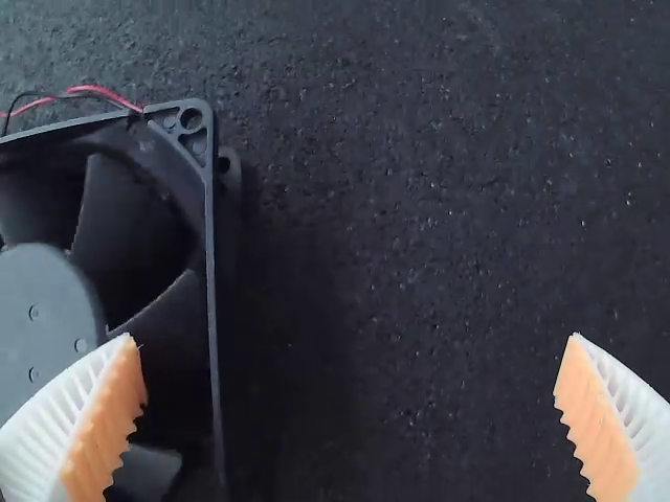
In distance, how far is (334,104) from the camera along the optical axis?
165mm

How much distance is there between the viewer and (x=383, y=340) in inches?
6.06

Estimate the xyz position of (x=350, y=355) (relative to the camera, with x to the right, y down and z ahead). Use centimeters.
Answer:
(0.2, 2.5, 15.3)

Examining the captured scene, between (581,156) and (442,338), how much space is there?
0.234ft

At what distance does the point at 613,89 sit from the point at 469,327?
95 millimetres

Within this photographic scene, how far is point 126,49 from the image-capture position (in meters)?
0.167

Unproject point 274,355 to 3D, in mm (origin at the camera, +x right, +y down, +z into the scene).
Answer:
(-18, 25, 154)

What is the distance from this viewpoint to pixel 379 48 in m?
0.166

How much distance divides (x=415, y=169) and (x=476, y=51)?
46 millimetres

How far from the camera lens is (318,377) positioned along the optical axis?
15.3 cm

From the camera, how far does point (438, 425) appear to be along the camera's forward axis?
5.87 inches

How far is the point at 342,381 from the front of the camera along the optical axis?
0.152 m

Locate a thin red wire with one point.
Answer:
(86, 88)

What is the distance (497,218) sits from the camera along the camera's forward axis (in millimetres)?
159

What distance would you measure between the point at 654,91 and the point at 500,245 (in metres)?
0.085
